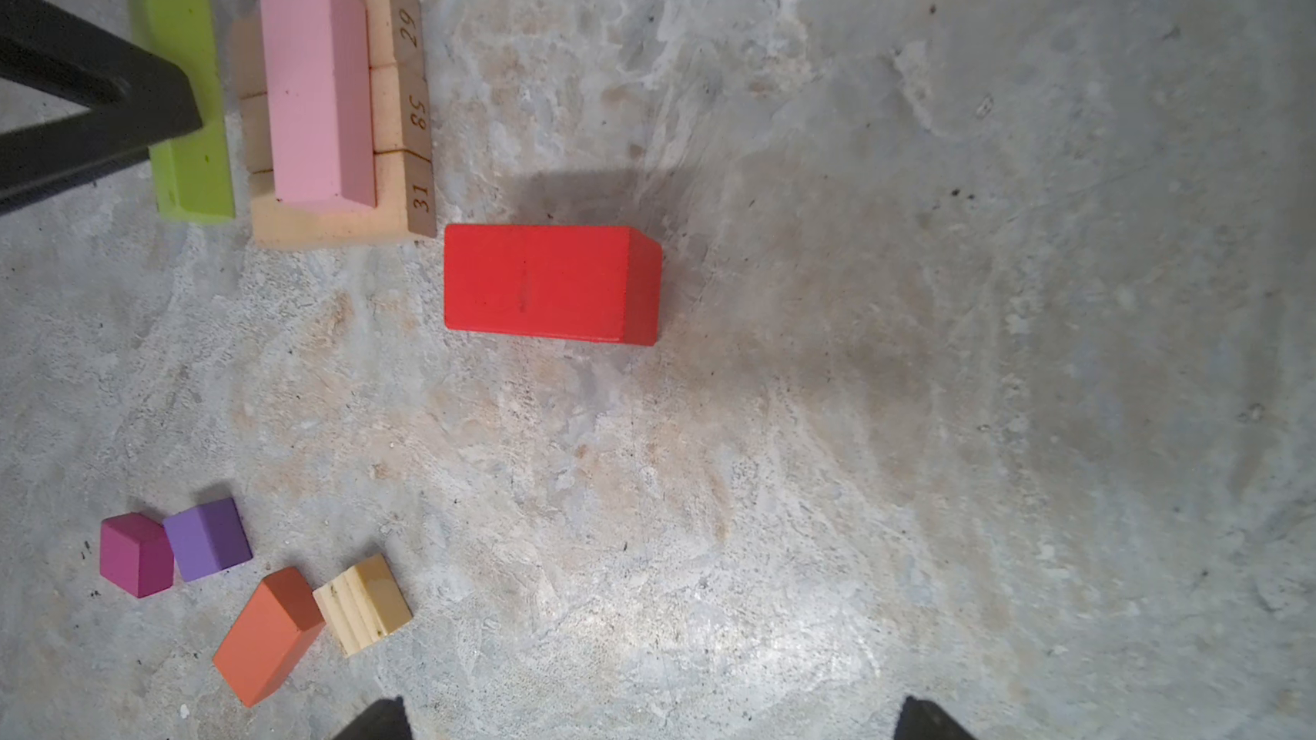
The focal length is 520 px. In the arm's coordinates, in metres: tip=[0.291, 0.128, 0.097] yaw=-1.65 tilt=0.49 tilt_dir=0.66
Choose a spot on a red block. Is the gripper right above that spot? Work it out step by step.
Red block: pixel (544, 281)
Where the gripper would land: (732, 564)
Gap right in the picture ≈ -0.049 m
Gap up in the picture ≈ 0.083 m
Picture right, in the arm's axes = (cos(yaw), sin(yaw)) = (cos(-1.65), sin(-1.65)) = (-0.079, -0.997)
Picture up, in the arm's axes = (-sin(yaw), cos(yaw)) = (0.997, -0.079)
Move = gap right × picture right + gap up × picture up = -0.049 × (-0.079, -0.997) + 0.083 × (0.997, -0.079) = (0.087, 0.042) m
Goal = tip + move = (0.291, 0.128) + (0.087, 0.042) = (0.378, 0.170) m
Distance to move = √(0.087² + 0.042²) = 0.097 m
Lined up (within 0.02 m)? 0.097 ≥ 0.02, so no
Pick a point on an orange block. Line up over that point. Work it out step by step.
Orange block: pixel (277, 627)
Where the gripper would land: (732, 564)
Gap right in the picture ≈ -0.198 m
Gap up in the picture ≈ -0.045 m
Picture right, in the arm's axes = (cos(yaw), sin(yaw)) = (cos(-1.65), sin(-1.65)) = (-0.079, -0.997)
Picture up, in the arm's axes = (-sin(yaw), cos(yaw)) = (0.997, -0.079)
Move = gap right × picture right + gap up × picture up = -0.198 × (-0.079, -0.997) + (-0.045) × (0.997, -0.079) = (-0.029, 0.201) m
Goal = tip + move = (0.291, 0.128) + (-0.029, 0.201) = (0.262, 0.329) m
Distance to move = √((-0.029)² + 0.201²) = 0.203 m
Already lined up (within 0.02 m)? 0.203 ≥ 0.02, so no
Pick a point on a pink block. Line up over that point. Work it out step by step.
Pink block: pixel (313, 15)
Where the gripper would land: (732, 564)
Gap right in the picture ≈ -0.127 m
Gap up in the picture ≈ 0.163 m
Picture right, in the arm's axes = (cos(yaw), sin(yaw)) = (cos(-1.65), sin(-1.65)) = (-0.079, -0.997)
Picture up, in the arm's axes = (-sin(yaw), cos(yaw)) = (0.997, -0.079)
Move = gap right × picture right + gap up × picture up = -0.127 × (-0.079, -0.997) + 0.163 × (0.997, -0.079) = (0.173, 0.114) m
Goal = tip + move = (0.291, 0.128) + (0.173, 0.114) = (0.464, 0.242) m
Distance to move = √(0.173² + 0.114²) = 0.207 m
Already lined up (within 0.02 m)? 0.207 ≥ 0.02, so no
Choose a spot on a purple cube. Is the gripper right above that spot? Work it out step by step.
Purple cube: pixel (205, 531)
Where the gripper would land: (732, 564)
Gap right in the picture ≈ -0.238 m
Gap up in the picture ≈ -0.007 m, after correcting for the viewing angle (in raw pixels, the point is above the landing spot)
Picture right, in the arm's axes = (cos(yaw), sin(yaw)) = (cos(-1.65), sin(-1.65)) = (-0.079, -0.997)
Picture up, in the arm's axes = (-sin(yaw), cos(yaw)) = (0.997, -0.079)
Move = gap right × picture right + gap up × picture up = -0.238 × (-0.079, -0.997) + (-0.007) × (0.997, -0.079) = (0.012, 0.238) m
Goal = tip + move = (0.291, 0.128) + (0.012, 0.238) = (0.303, 0.366) m
Distance to move = √(0.012² + 0.238²) = 0.238 m
Lined up (within 0.02 m)? 0.238 ≥ 0.02, so no
